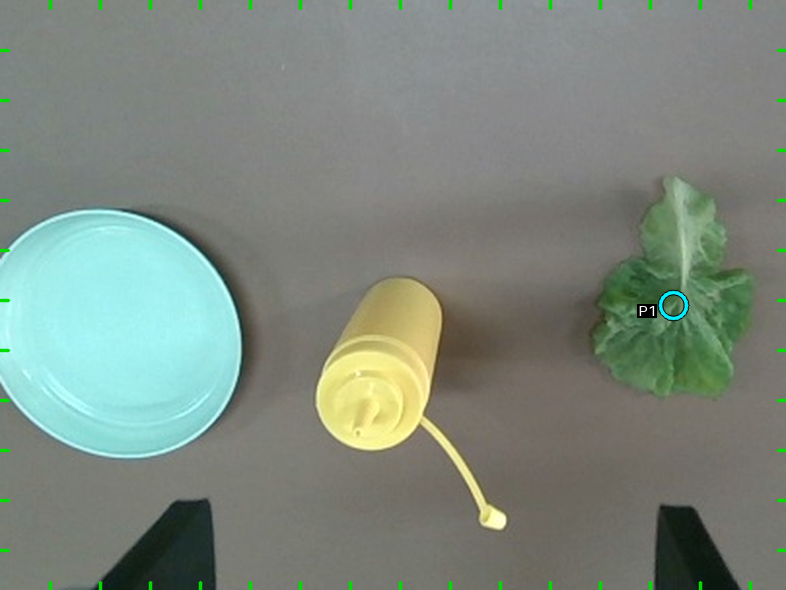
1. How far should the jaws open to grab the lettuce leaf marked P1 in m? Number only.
0.109
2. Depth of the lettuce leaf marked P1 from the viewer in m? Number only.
0.562
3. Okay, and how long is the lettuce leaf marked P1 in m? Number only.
0.158
